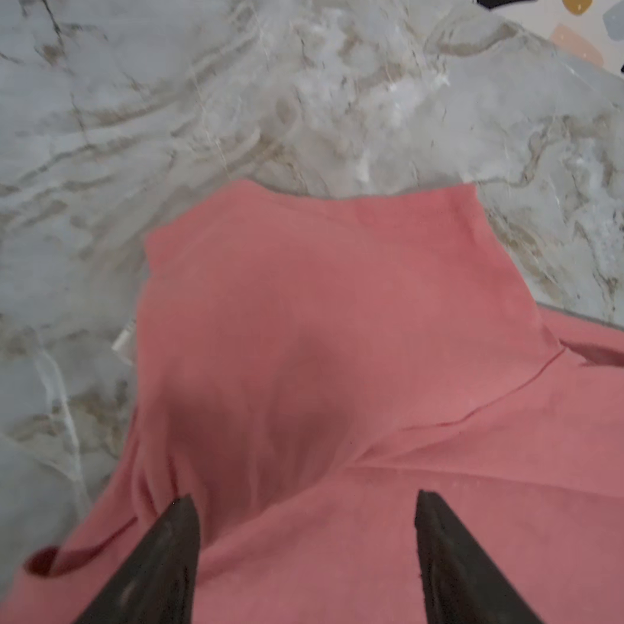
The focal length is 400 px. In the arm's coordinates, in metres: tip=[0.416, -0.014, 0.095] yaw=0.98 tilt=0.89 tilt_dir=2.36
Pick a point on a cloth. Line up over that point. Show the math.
Cloth: at (358, 368)
Spot straight below the gripper: (271, 507)
Offset right in the image ≈ 0.034 m
Offset up in the image ≈ 0.047 m
Image right, in the arm's axes = (cos(yaw), sin(yaw)) = (cos(0.98), sin(0.98)) = (0.557, 0.830)
Image up, in the arm's axes = (-sin(yaw), cos(yaw)) = (-0.830, 0.557)
Move = offset right × image right + offset up × image up = 0.034 × (0.557, 0.830) + 0.047 × (-0.830, 0.557) = (-0.020, 0.054) m
Target = tip + move = (0.416, -0.014) + (-0.020, 0.054) = (0.396, 0.040) m
Length of the move = √((-0.020)² + 0.054²) = 0.058 m
Lined up already (within 0.02 m)? 0.058 ≥ 0.02, so no
